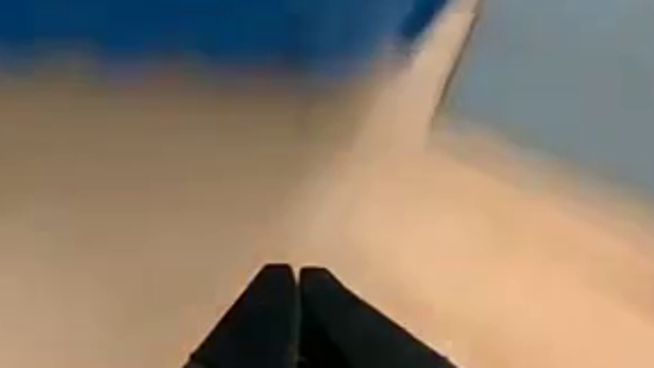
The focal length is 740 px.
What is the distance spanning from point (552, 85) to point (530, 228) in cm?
5.1

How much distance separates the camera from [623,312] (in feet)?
0.830

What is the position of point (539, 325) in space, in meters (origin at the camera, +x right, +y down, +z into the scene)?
(0.067, 0.046, 0.248)

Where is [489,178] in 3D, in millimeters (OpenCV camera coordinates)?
(53, -2, 255)

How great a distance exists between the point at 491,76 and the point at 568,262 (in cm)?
6.7

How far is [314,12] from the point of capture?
211 mm

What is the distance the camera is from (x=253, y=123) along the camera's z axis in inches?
9.71

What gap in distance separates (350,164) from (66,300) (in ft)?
0.341

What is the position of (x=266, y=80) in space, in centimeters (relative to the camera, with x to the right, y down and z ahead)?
(-2.1, -3.5, 24.9)

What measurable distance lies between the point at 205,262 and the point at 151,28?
0.077 meters

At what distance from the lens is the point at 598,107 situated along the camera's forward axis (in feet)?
0.866

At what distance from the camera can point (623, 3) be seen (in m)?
0.272

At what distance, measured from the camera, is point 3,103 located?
23.6 centimetres

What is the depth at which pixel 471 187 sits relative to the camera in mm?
253

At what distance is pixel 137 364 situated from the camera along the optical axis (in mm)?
230

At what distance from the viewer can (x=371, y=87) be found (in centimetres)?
25.5

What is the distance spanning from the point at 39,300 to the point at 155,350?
0.135 feet

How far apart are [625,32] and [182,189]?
0.164 metres
